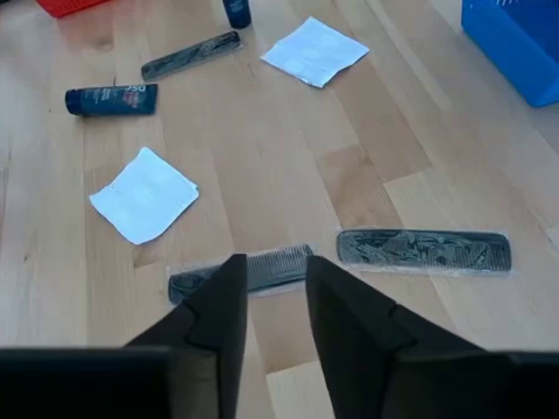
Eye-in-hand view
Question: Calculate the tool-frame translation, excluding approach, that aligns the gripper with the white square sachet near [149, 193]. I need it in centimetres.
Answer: To line the gripper up with the white square sachet near [149, 193] in its own frame, it should move 10.7cm to the left and 6.4cm down.

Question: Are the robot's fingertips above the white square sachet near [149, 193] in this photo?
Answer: No.

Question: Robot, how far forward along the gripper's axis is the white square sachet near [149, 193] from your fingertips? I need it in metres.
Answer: For the fingertips to be even with the white square sachet near [149, 193], the arm must advance 0.263m.

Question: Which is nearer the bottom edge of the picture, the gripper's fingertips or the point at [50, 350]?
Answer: The point at [50, 350] is nearer the bottom of the picture than the gripper's fingertips.

